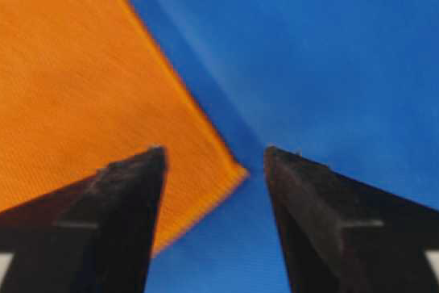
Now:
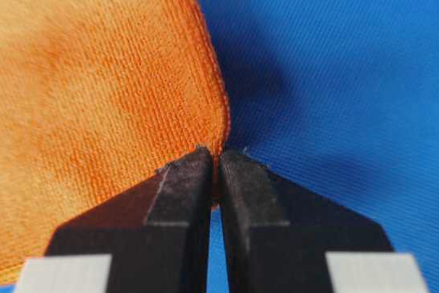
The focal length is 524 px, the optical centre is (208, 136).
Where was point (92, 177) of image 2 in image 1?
out of view
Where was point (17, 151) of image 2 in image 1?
out of view
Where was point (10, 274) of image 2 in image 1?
out of view
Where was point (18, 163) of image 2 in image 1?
out of view
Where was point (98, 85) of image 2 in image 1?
out of view
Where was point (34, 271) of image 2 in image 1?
out of view
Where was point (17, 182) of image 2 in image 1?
out of view
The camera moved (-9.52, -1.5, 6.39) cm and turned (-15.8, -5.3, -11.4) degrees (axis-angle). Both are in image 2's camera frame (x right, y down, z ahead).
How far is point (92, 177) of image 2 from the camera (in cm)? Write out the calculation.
Same point in image 1: out of view, so can't triangulate
Depth ≈ 18.2 cm
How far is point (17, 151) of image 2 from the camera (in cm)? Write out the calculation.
Same point in image 1: out of view, so can't triangulate
Depth ≈ 18.5 cm
